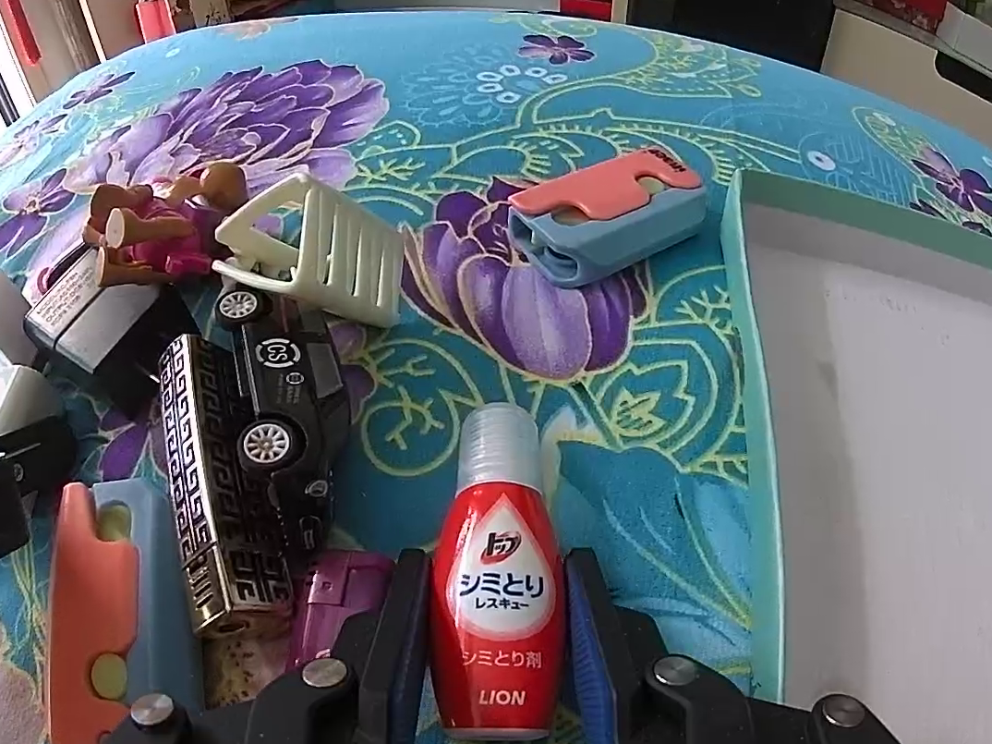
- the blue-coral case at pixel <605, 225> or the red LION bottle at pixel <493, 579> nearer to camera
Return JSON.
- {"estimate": "red LION bottle"}
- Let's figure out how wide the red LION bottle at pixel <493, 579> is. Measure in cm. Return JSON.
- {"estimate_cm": 2.6}
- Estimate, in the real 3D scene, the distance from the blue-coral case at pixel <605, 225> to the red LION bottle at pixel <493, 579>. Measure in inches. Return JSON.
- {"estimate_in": 4.6}
